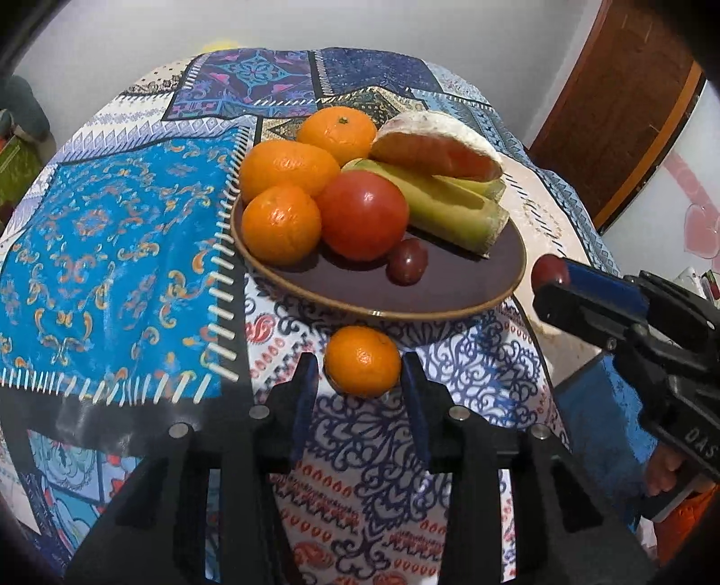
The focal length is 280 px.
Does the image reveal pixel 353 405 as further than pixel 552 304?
Yes

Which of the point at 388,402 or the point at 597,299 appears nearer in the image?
the point at 597,299

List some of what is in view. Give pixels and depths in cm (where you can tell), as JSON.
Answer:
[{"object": "brown plate", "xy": [450, 296], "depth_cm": 13.6}, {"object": "red tomato", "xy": [362, 215], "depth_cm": 12.4}, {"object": "dark red fruit", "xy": [548, 272], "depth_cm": 10.2}, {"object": "brown door", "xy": [621, 103]}, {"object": "pomelo wedge", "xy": [437, 146], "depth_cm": 13.0}, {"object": "patchwork cloth", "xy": [112, 234]}]

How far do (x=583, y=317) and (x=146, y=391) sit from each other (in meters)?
0.19

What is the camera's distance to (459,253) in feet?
0.55

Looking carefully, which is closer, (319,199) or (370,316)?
(370,316)

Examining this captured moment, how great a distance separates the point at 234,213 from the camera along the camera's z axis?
0.15m

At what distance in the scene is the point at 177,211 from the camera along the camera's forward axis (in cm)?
14.6

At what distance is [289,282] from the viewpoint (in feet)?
0.37

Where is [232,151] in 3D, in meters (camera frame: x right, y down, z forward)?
(-0.109, -0.117, 0.195)

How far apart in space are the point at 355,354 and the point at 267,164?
0.11 metres

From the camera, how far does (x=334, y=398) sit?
12.0 cm

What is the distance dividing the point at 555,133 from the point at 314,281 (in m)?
2.21

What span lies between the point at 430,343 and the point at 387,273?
0.04m

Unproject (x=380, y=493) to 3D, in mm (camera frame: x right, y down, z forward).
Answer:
(8, 91, 99)

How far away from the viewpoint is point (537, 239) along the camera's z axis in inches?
8.50

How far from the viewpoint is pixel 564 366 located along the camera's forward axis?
0.15 metres

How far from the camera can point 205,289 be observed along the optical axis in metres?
0.13
